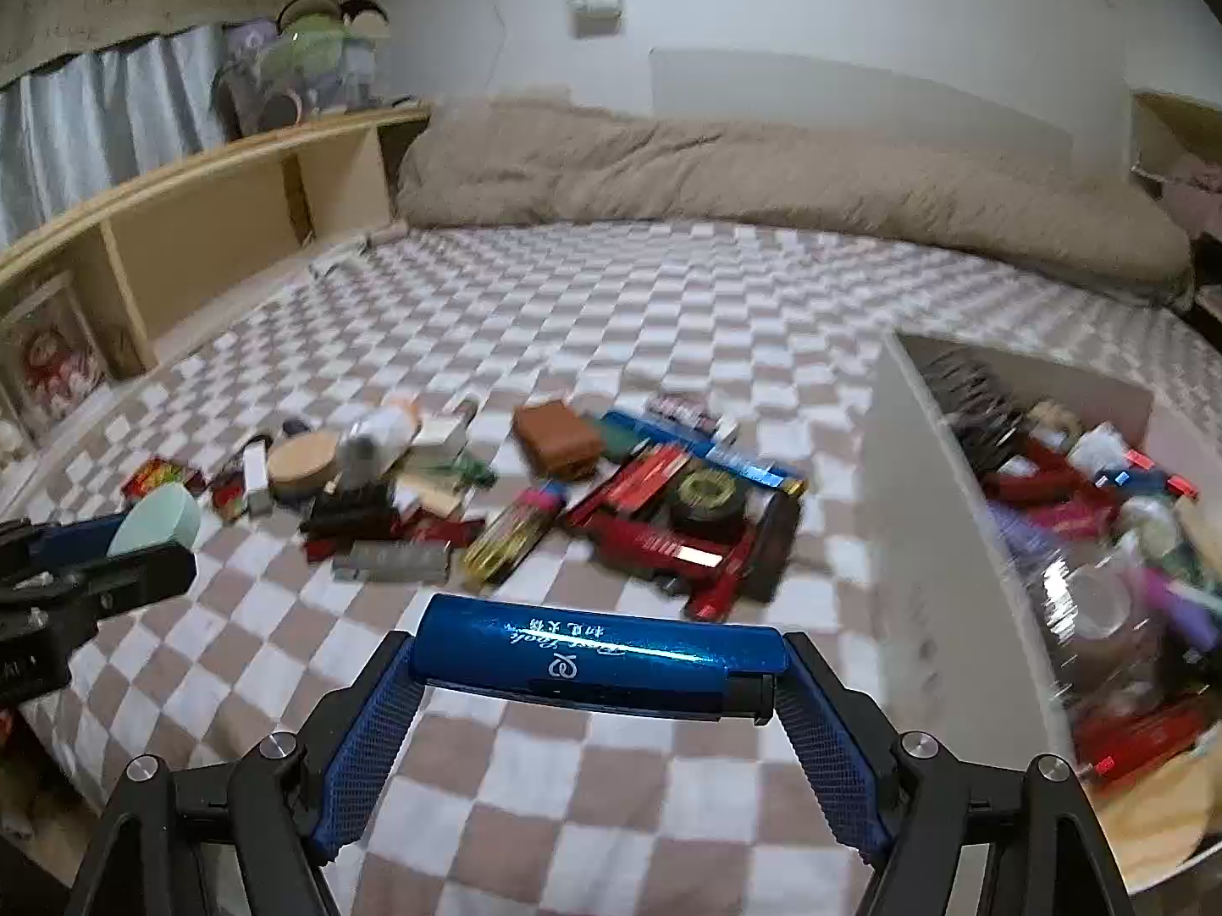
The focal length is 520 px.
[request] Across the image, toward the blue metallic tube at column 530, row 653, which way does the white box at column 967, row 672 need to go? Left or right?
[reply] Left.
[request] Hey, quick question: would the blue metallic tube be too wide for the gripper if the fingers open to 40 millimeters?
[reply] No.
